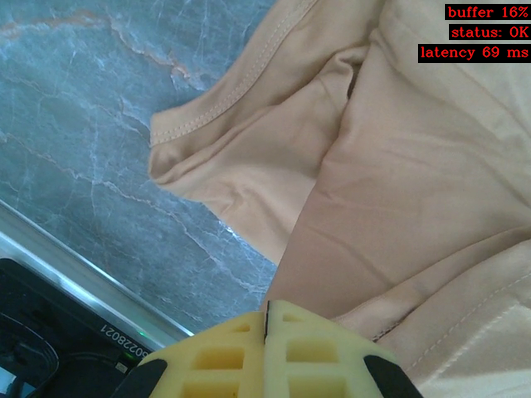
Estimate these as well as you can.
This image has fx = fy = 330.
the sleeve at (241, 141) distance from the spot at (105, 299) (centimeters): 13.8
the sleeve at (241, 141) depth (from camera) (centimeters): 13.8
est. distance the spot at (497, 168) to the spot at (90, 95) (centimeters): 20.4
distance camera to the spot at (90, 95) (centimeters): 16.2
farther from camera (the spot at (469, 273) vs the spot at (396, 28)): spot at (469, 273)
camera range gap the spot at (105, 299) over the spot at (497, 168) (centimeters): 4.4
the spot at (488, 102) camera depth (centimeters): 14.2
